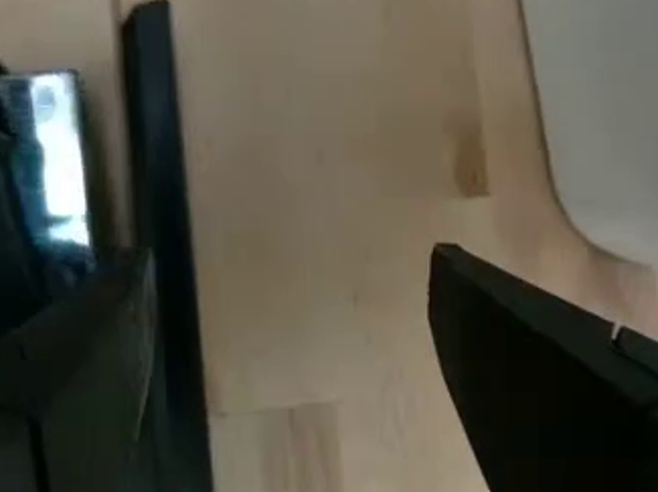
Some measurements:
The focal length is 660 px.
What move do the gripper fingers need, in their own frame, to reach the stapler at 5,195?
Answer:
5.4 centimeters to the left; 1.0 centimeters up; 1.6 centimeters forward
